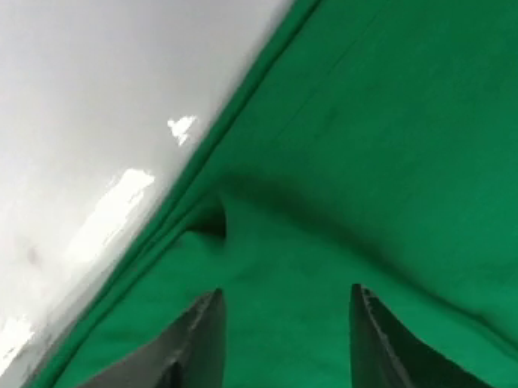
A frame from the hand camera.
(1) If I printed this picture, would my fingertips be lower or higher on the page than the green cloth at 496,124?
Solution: lower
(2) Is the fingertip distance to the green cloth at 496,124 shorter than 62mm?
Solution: no
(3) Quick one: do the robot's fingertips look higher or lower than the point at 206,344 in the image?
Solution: higher
